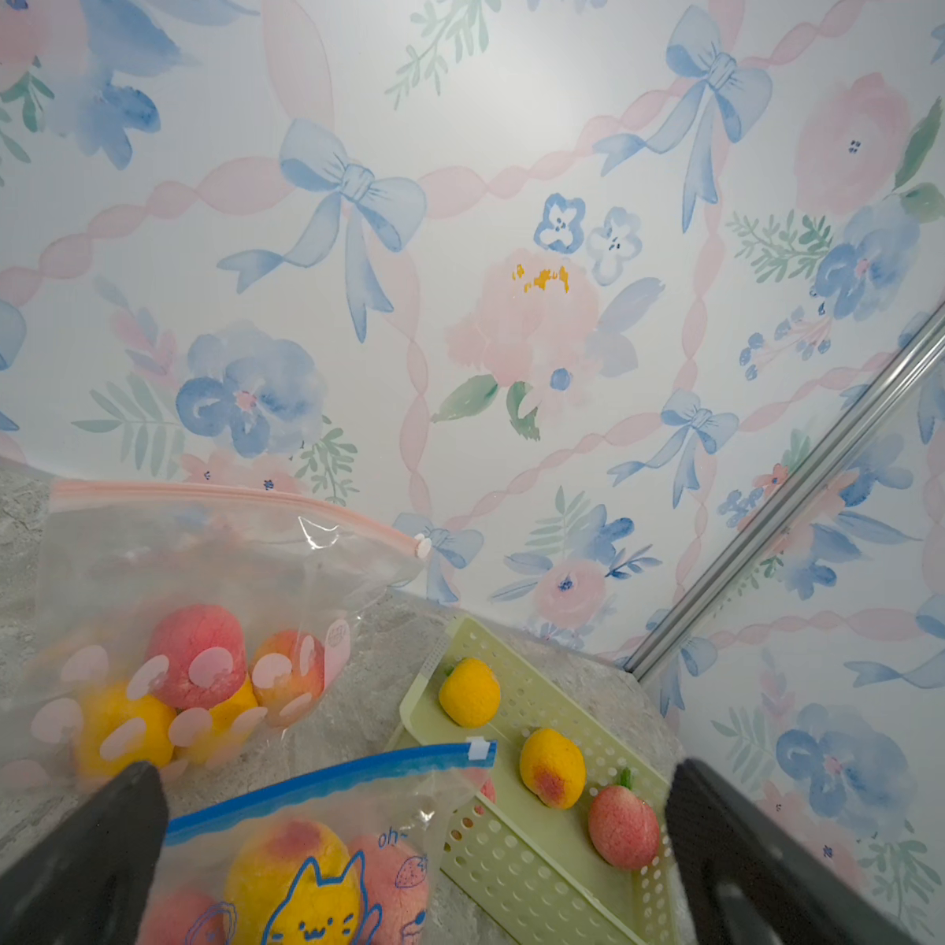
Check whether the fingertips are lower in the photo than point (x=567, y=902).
no
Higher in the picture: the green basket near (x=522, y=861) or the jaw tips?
the jaw tips
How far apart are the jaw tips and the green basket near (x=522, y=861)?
approx. 360mm
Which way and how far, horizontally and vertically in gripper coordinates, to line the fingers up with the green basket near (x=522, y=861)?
74mm right; 313mm down
